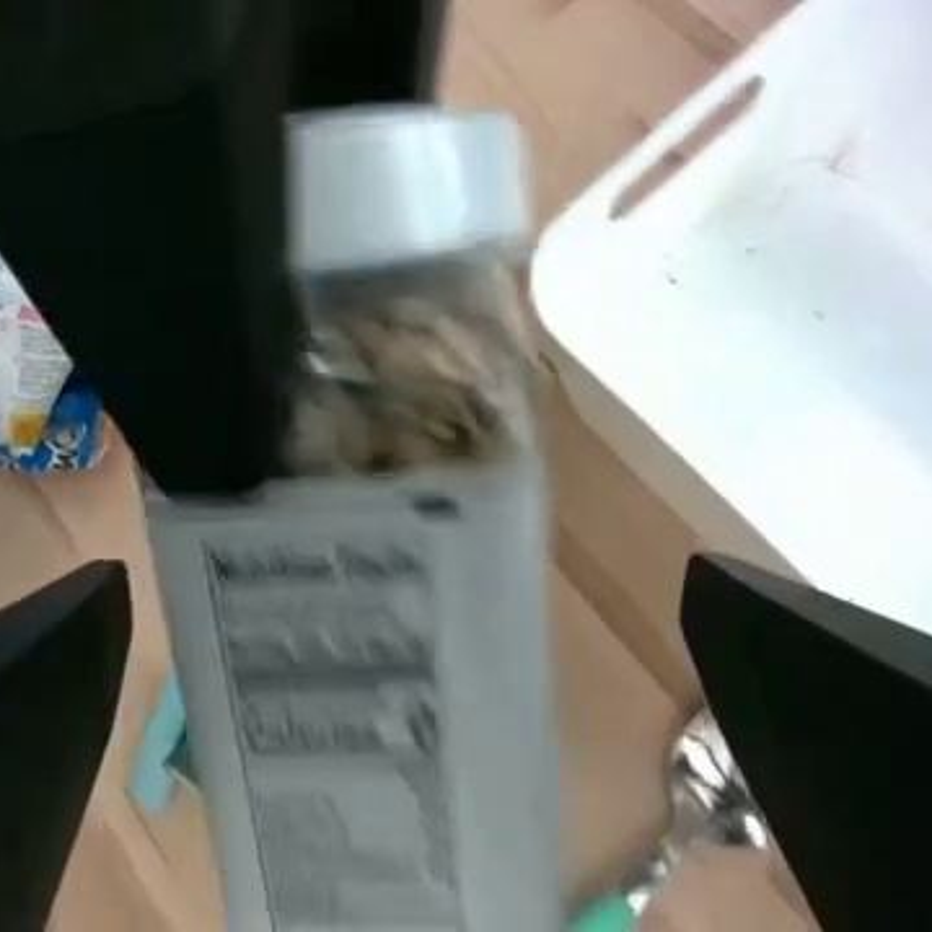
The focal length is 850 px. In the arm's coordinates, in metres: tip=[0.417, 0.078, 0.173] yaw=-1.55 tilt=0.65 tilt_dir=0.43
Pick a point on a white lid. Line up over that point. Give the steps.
White lid: pixel (407, 172)
Where the gripper would land: (430, 605)
Gap right in the image: about 0.008 m, ignoring height (the point only appears left of the landing spot because of the viewpoint)
Gap up in the image: about 0.035 m
Image right, in the arm's axes = (cos(yaw), sin(yaw)) = (cos(-1.55), sin(-1.55)) = (0.021, -1.000)
Image up, in the arm's axes = (-sin(yaw), cos(yaw)) = (1.000, 0.021)
Move = gap right * image right + gap up * image up = 0.008 * (0.021, -1.000) + 0.035 * (1.000, 0.021) = (0.035, -0.007) m
Goal = tip + move = (0.417, 0.078) + (0.035, -0.007) = (0.452, 0.071) m
Length of the move = sqrt(0.035^2 + (-0.007)^2) = 0.036 m
Lined up already (within 0.02 m)? 0.036 >= 0.02, so no
